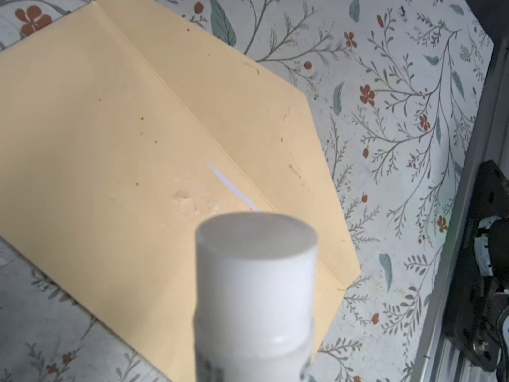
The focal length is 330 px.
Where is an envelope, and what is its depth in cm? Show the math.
Position in the image: (117, 130)
Endpoints: (55, 281), (246, 57)
Span in the image = sqrt((246 - 55)**2 + (281 - 57)**2) = 294 px
Real span ~ 14.6 cm
Distance = focal length * real span / span in the image = 330 * 14.6 / 294 = 16.4 cm
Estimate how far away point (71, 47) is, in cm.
16.2
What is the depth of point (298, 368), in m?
0.062
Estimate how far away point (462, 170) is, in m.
0.334
